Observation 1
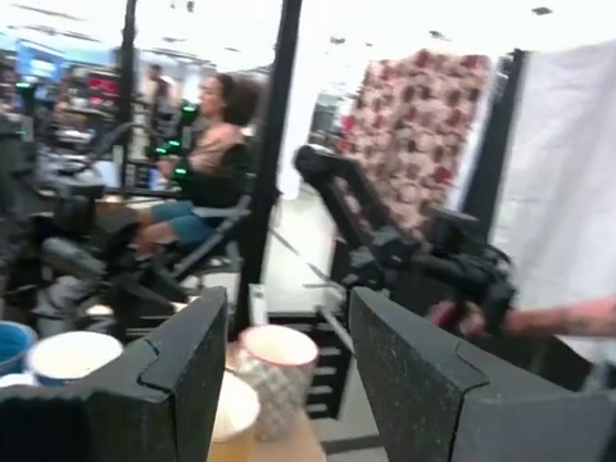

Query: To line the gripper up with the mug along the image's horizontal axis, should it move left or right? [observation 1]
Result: left
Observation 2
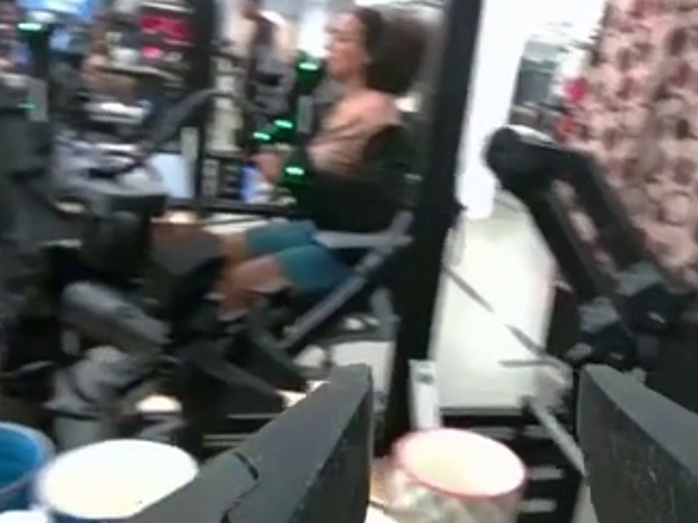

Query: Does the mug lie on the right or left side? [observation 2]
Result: left
